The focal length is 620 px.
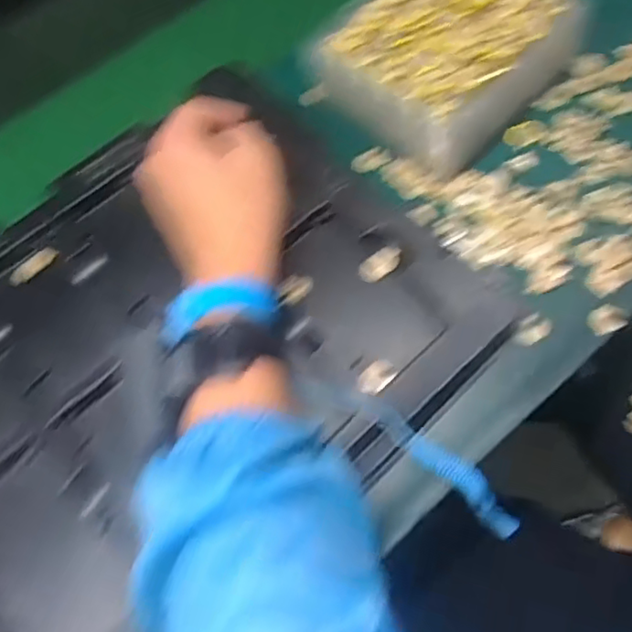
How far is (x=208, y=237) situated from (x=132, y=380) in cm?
10.7

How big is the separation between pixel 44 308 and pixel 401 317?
257 mm

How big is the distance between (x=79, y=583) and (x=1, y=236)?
10.42 inches

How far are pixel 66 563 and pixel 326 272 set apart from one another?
0.242 m

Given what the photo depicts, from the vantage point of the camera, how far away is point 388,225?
0.444 meters

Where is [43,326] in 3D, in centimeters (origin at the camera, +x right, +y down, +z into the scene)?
(-19.3, 0.5, 45.0)

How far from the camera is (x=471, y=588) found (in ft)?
1.793

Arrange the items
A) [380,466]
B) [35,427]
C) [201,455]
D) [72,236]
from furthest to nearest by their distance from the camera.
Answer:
[72,236], [35,427], [380,466], [201,455]

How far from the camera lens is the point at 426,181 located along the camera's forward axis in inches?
18.38

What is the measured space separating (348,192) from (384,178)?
0.032m

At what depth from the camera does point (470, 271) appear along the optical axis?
1.410 feet

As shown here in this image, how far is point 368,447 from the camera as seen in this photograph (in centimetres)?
38.2

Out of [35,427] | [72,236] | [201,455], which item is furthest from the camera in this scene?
[72,236]

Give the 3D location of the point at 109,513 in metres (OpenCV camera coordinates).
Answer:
(-0.124, 0.117, 0.390)

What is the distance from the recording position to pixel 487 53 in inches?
16.99

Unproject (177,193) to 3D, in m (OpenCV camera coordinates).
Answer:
(-0.089, -0.081, 0.401)

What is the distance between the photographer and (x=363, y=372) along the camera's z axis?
412mm

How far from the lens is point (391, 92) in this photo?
1.433 feet

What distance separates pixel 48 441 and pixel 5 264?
0.149 m

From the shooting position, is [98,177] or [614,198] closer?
[614,198]

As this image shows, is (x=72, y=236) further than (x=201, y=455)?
Yes

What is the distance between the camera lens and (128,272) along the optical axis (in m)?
0.454
